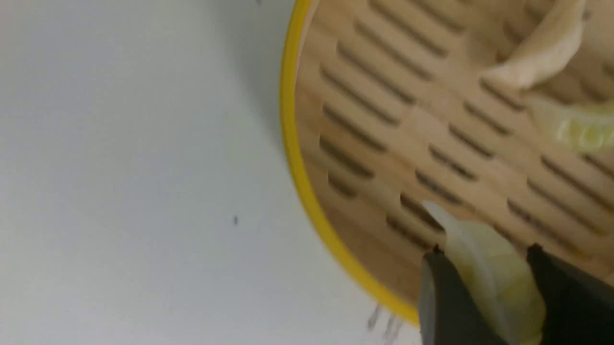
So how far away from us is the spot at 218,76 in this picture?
27.3 cm
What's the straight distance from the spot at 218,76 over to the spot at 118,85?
6.3 cm
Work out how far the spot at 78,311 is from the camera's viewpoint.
27.1 cm
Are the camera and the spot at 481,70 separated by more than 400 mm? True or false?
False
